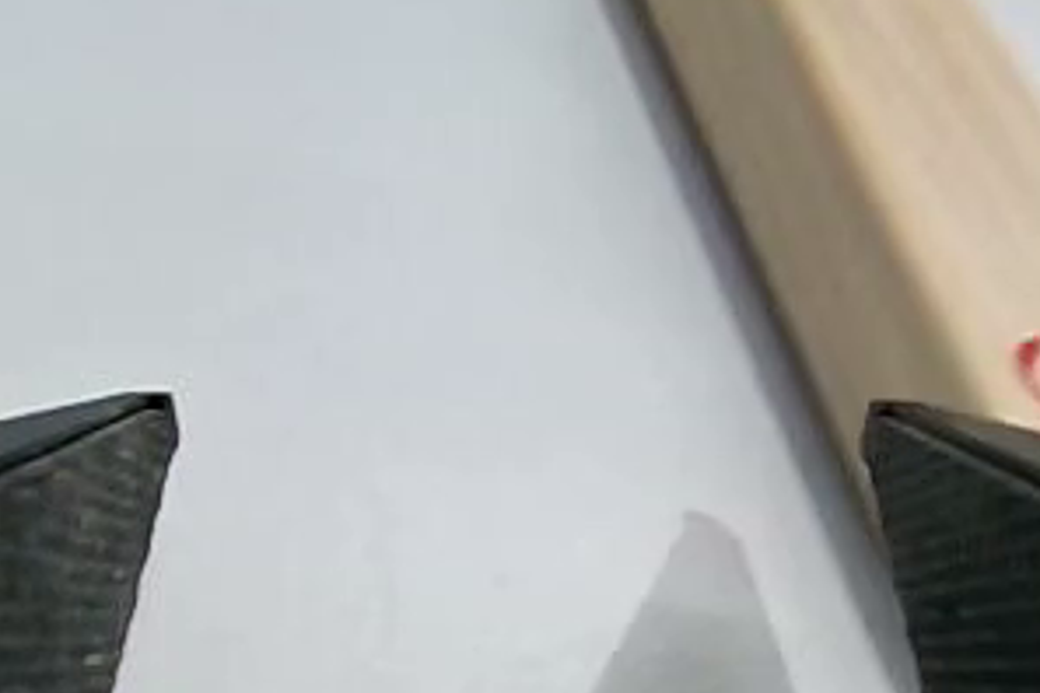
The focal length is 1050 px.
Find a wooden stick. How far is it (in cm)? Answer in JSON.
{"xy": [943, 257], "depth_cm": 11.0}
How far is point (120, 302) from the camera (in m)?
0.109
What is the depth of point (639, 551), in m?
0.106
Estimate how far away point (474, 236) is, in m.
0.124
